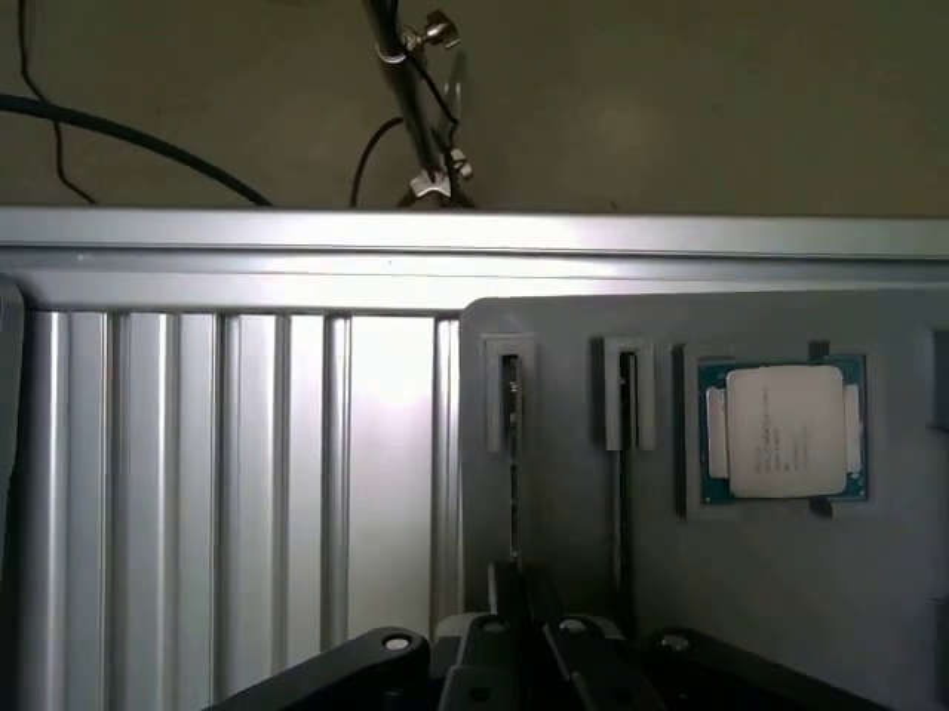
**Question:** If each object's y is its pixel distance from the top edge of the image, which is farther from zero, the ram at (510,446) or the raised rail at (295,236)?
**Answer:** The ram.

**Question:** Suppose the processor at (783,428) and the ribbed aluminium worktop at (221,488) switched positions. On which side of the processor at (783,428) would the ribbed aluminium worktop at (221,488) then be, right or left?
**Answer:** Right.

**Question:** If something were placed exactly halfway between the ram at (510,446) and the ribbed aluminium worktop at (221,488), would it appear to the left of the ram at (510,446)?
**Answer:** Yes.

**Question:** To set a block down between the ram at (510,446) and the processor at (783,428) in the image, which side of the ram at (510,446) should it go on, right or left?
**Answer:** Right.

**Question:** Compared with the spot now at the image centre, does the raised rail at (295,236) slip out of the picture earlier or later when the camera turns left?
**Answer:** Later.

